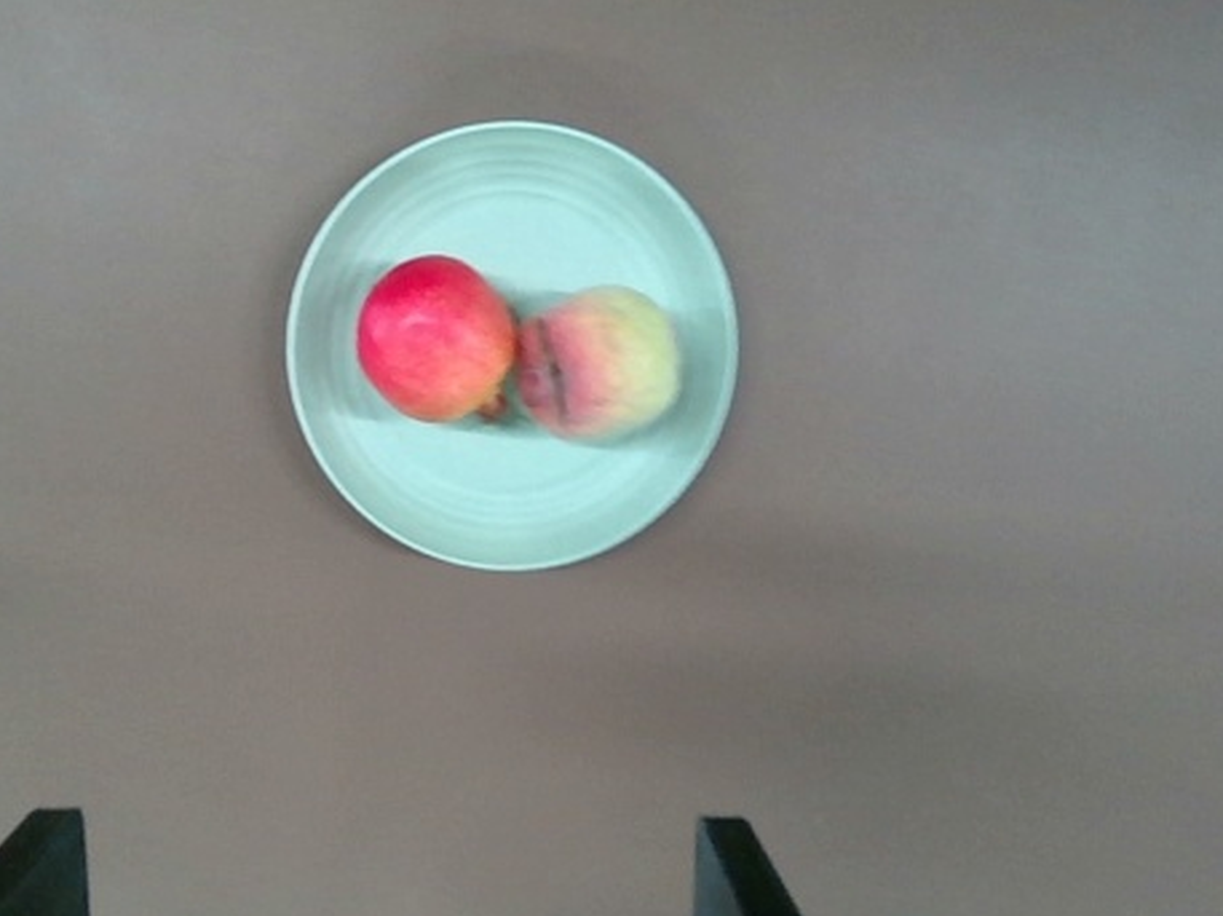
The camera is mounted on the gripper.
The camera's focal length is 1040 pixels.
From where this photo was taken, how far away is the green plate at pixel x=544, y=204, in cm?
~53.2 cm
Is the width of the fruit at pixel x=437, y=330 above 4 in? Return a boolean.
false
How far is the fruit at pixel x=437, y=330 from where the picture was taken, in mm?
~477 mm
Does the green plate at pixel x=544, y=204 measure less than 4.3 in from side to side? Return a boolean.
false
